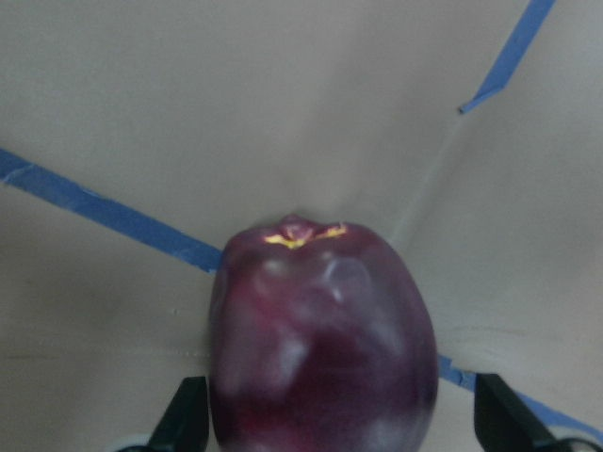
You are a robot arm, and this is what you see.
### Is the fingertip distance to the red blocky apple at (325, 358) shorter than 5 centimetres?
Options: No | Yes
Yes

